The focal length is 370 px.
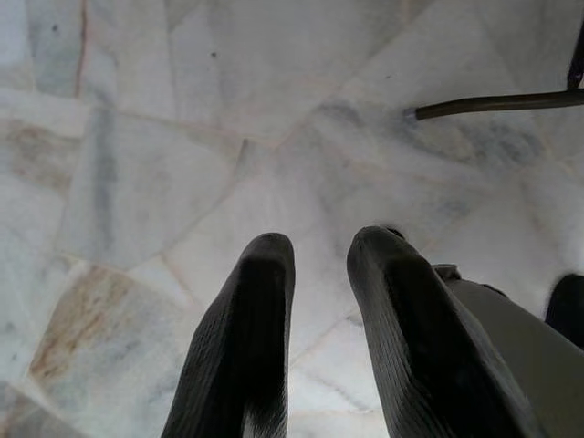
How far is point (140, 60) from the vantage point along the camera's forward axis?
0.794 m

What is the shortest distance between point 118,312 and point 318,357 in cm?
41.7

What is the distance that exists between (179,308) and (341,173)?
408mm

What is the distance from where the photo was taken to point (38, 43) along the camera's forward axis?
0.849 meters

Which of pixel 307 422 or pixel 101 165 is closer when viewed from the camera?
pixel 307 422

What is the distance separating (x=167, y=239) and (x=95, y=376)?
1.060ft

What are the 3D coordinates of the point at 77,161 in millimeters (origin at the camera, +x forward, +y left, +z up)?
(807, 477, 123)

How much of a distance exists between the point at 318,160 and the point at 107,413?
0.664 metres

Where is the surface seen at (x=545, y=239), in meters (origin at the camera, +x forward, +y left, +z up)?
(0.616, -0.417, -0.035)

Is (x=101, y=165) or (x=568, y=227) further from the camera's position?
(x=101, y=165)

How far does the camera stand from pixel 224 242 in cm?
71.5

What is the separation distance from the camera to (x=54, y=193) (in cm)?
81.2

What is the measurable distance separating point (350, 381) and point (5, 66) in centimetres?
102.6

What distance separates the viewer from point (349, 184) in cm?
67.7

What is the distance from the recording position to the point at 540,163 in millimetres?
623

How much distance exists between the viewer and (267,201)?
27.71 inches

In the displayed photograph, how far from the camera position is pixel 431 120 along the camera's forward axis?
658 mm

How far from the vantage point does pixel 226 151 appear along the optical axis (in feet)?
2.379

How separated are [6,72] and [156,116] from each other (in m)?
0.413

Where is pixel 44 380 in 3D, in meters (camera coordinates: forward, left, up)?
(0.782, 0.532, -0.343)

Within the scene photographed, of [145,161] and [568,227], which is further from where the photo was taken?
[145,161]
